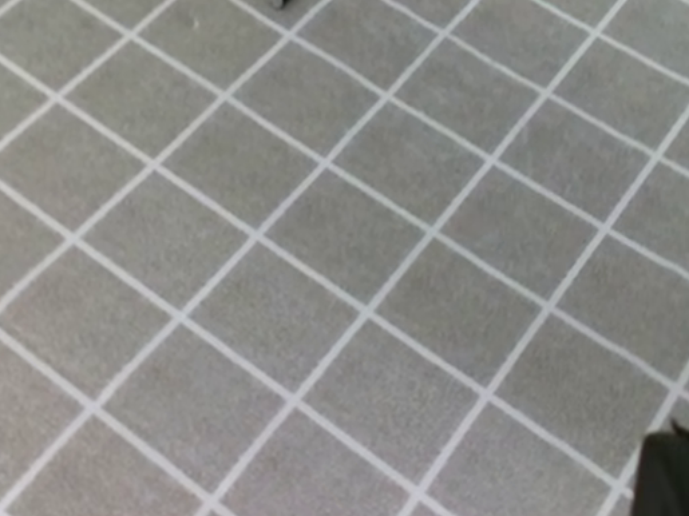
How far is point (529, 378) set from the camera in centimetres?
28.1

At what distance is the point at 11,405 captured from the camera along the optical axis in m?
0.269

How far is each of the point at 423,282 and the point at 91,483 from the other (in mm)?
132

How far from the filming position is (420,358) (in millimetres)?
284

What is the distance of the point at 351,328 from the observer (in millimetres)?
291

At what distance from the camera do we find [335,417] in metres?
0.273

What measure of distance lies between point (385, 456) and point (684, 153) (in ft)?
0.576

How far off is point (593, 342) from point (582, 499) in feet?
0.189

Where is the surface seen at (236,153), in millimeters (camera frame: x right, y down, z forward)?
(-44, -42, 330)

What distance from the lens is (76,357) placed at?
27.9cm

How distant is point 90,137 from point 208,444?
0.138m

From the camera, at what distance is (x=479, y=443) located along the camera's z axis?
268 mm

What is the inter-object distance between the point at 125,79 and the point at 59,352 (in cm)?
12.5

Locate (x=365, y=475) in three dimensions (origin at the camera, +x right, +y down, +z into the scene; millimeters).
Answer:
(7, 71, 263)

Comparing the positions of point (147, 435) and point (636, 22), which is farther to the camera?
point (636, 22)

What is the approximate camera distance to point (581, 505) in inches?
10.11

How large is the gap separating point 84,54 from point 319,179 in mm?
116

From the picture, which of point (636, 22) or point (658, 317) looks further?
point (636, 22)

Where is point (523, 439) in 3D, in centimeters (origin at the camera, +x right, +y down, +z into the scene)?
(6.0, 6.0, 26.9)

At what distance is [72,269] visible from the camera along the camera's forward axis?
298mm
